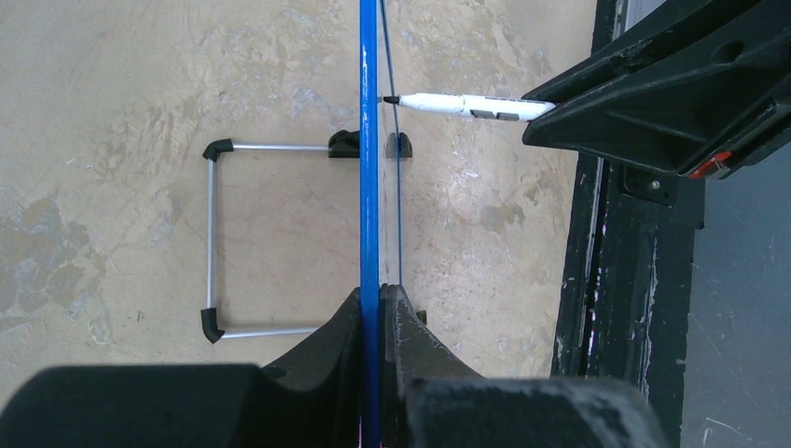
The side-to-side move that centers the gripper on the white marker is 1.6 in right.
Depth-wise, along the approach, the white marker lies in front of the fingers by 3.1 in.
